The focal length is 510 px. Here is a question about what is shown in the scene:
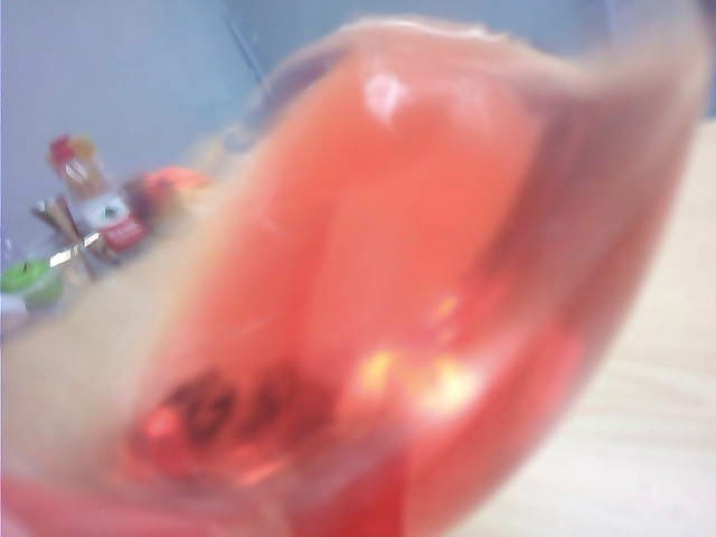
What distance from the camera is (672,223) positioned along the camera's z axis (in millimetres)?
379

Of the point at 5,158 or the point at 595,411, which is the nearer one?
the point at 595,411

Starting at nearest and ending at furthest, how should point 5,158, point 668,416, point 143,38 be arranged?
point 668,416 → point 5,158 → point 143,38

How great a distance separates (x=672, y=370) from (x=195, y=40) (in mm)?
971

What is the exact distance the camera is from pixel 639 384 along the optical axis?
0.28m

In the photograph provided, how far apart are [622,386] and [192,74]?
949mm

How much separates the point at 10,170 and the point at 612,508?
906mm

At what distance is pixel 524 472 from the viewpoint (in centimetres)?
25.9

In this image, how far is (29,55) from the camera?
2.662 ft

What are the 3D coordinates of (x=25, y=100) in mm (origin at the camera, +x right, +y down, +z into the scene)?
(-540, -266, 811)

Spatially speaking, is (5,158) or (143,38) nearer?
(5,158)

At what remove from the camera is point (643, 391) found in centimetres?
27.0

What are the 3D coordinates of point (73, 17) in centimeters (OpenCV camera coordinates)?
(-48.3, -41.4, 84.5)

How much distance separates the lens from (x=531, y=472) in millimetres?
257

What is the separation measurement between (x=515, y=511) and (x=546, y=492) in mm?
18

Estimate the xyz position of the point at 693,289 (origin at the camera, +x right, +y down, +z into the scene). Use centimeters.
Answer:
(20.3, 1.4, 31.6)

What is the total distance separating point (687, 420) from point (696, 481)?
0.112 ft

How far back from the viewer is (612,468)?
24.3 cm

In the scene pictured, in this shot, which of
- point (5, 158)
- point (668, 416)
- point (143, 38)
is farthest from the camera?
point (143, 38)

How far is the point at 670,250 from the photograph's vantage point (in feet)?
1.16

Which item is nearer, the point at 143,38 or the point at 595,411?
the point at 595,411

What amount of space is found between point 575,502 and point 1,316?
694 mm

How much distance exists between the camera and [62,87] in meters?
0.85
